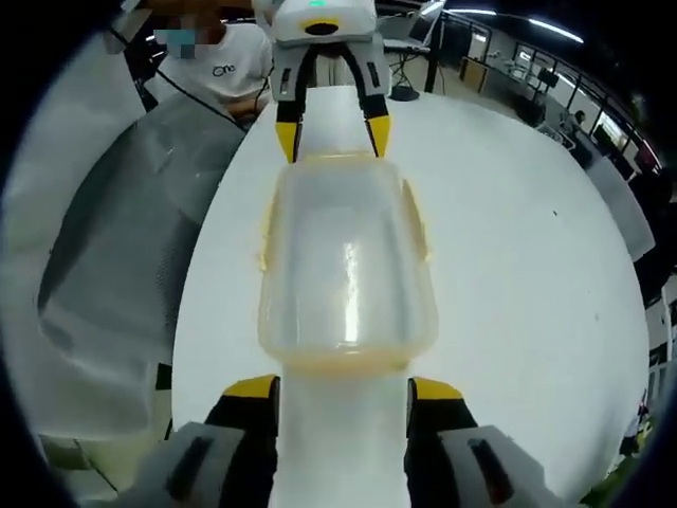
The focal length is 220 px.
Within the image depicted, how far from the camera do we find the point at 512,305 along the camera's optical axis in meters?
0.20

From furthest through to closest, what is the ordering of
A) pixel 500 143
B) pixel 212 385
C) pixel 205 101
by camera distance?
pixel 500 143
pixel 205 101
pixel 212 385

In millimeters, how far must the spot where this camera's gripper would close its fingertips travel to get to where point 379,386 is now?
67

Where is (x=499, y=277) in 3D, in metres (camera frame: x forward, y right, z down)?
(0.214, 0.187, 0.010)

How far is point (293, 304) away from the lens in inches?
8.12

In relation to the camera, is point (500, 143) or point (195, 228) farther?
point (500, 143)

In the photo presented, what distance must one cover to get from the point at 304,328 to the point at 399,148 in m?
0.31

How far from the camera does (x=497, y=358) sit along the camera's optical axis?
0.571 ft

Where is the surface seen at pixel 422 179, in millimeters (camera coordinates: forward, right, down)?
(284, 116, -128)

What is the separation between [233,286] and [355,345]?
138 millimetres

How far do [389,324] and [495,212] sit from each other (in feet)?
0.76

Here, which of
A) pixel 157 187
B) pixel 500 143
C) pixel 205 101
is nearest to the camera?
pixel 157 187

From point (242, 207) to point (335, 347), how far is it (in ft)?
0.68

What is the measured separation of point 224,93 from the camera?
508mm

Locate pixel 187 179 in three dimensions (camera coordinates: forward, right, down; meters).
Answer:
(0.272, -0.242, -0.142)

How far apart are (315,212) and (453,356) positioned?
0.706 feet

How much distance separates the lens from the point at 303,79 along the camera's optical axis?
0.15 meters

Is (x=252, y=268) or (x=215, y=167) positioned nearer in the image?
(x=252, y=268)

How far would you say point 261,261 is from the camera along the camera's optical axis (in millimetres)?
226

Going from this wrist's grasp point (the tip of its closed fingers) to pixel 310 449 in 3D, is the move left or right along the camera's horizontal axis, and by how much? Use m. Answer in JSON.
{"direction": "left", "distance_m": 0.037}

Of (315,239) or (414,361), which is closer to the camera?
(414,361)

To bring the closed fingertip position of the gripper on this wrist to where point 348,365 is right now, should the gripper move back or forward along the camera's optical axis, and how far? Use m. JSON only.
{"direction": "forward", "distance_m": 0.053}

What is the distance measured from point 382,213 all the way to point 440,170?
14.1 centimetres

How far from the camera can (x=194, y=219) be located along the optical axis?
0.28 meters

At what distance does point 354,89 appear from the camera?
1.537ft

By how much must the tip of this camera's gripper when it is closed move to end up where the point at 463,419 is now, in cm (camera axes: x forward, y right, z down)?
(-6.9, 3.4, 0.0)

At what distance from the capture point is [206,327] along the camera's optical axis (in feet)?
0.64
